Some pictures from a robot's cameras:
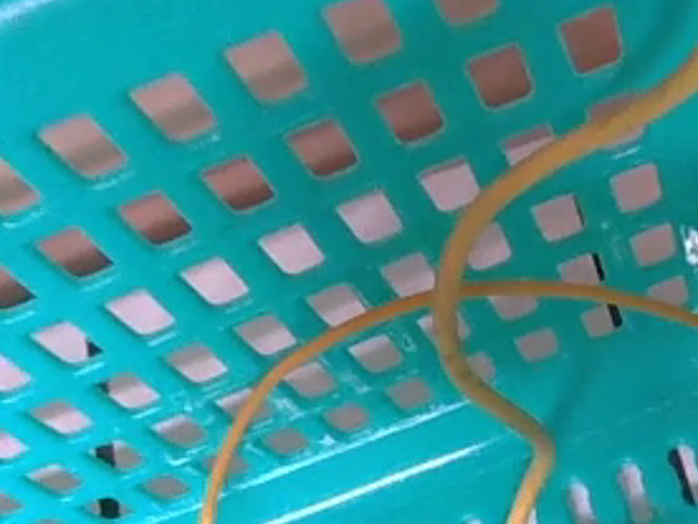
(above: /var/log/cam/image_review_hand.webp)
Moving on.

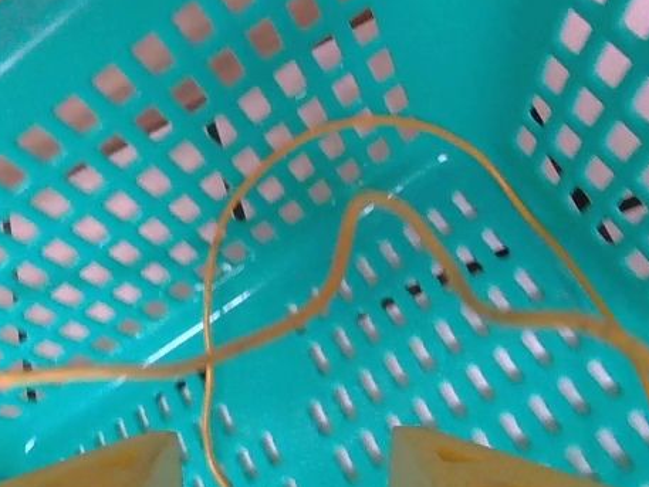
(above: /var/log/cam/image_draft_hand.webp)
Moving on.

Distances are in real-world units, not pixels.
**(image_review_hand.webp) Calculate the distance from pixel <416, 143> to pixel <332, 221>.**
1.6 cm

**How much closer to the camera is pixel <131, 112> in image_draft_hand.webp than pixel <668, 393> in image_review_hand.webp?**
3.8 cm

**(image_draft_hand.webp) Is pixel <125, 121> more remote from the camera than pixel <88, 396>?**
no

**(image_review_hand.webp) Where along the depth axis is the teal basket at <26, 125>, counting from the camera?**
10.1 cm

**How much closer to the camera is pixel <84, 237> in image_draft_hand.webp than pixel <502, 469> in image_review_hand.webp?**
2.3 cm

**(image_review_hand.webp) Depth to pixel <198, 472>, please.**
17.2 cm

